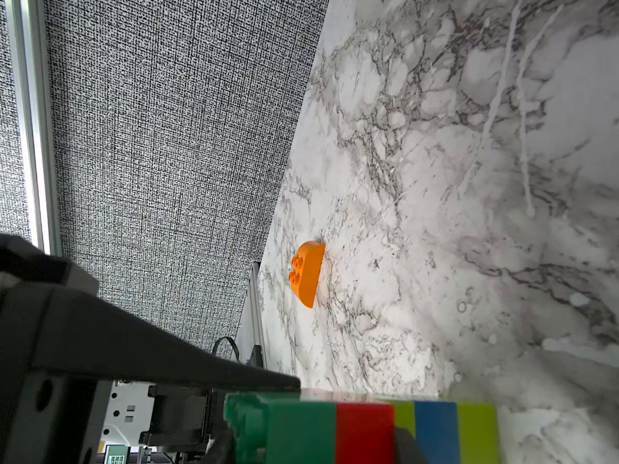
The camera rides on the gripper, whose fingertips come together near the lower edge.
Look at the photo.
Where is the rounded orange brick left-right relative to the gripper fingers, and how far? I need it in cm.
Left 0.3 cm
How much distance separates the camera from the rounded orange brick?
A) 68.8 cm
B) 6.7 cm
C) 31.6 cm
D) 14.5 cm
C
